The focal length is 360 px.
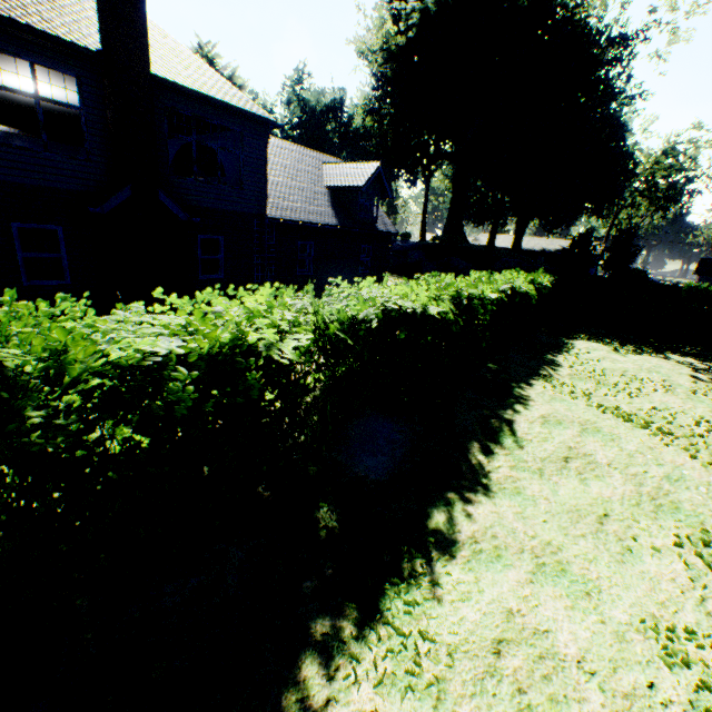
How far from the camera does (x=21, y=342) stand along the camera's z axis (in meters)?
2.64

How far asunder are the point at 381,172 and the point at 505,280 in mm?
12051

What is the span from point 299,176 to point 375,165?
4162 mm

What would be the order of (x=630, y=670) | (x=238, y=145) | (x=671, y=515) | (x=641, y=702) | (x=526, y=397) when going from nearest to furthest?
(x=641, y=702)
(x=630, y=670)
(x=671, y=515)
(x=526, y=397)
(x=238, y=145)

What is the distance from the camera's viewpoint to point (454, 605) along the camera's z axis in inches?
144

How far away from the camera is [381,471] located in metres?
5.65

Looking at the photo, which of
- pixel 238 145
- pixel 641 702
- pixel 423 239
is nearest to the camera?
pixel 641 702

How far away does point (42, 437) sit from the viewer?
2.64m

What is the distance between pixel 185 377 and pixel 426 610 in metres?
3.30

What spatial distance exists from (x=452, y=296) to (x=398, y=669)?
6.73 metres

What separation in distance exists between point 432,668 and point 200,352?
11.4ft

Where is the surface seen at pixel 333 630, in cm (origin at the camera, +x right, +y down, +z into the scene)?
(-22, 259, 336)

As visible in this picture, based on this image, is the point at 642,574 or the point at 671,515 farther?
the point at 671,515

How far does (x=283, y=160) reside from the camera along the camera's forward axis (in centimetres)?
1877

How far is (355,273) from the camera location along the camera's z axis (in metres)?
20.8

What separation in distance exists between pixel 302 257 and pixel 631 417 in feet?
46.3

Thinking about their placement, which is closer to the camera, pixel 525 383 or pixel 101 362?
pixel 101 362

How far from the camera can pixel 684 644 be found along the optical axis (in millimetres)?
3430

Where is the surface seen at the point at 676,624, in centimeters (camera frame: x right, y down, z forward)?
(331, 277, 367)

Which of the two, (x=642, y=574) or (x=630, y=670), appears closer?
(x=630, y=670)

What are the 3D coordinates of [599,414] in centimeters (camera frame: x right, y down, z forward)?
(541, 130, 793)

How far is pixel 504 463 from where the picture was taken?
6.16 meters

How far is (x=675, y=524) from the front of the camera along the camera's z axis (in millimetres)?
5125
